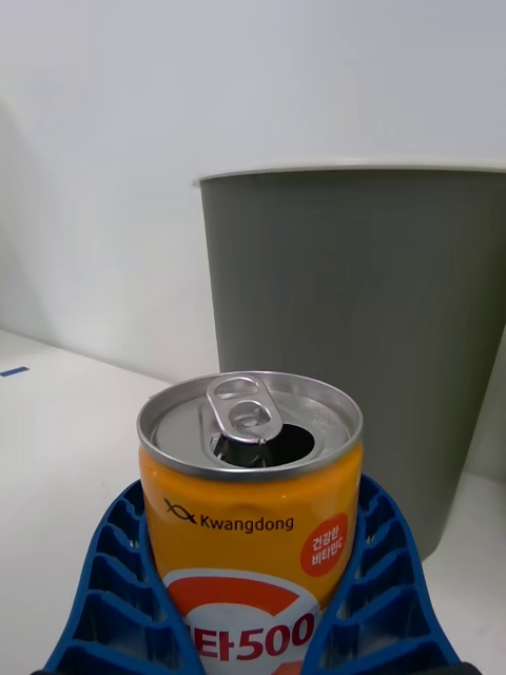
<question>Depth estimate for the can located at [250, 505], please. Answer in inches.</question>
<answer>The camera is 4.6 in from the can located at [250, 505].</answer>
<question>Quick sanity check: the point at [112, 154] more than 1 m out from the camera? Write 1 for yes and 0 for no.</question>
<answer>0</answer>
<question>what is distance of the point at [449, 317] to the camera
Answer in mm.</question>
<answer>About 189 mm from the camera.</answer>
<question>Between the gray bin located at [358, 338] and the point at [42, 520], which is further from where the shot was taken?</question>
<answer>That's the point at [42, 520].</answer>
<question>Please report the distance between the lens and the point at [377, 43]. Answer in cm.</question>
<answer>About 30.1 cm.</answer>
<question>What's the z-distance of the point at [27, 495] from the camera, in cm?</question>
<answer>31.8 cm.</answer>
